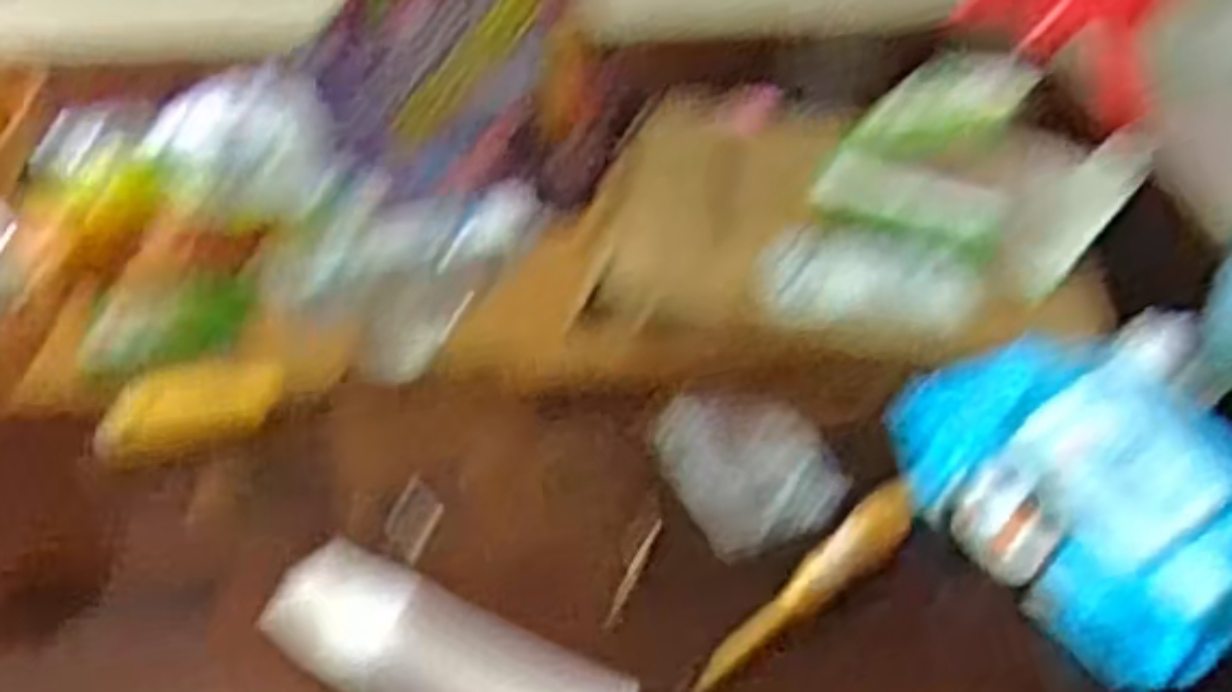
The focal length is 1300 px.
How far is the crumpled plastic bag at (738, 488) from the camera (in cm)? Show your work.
Edge pixels: (687, 393), (788, 544)
Real size ≈ 11.0 cm
Size in pixels = √((788 − 687)² + (544 − 393)²) = 182 px
Distance = focal length × real size / size in pixels = 1300 × 11.0 / 182 = 78.6 cm
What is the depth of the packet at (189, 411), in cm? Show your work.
Edge pixels: (95, 432), (286, 385)
Real size ≈ 12.5 cm
Size in pixels = √((286 − 95)² + (432 − 385)²) = 197 px
Distance = focal length × real size / size in pixels = 1300 × 12.5 / 197 = 82.5 cm
